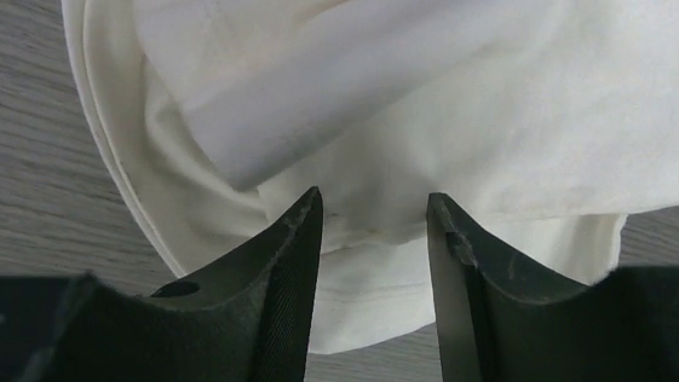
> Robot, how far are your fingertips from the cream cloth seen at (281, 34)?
59 millimeters.
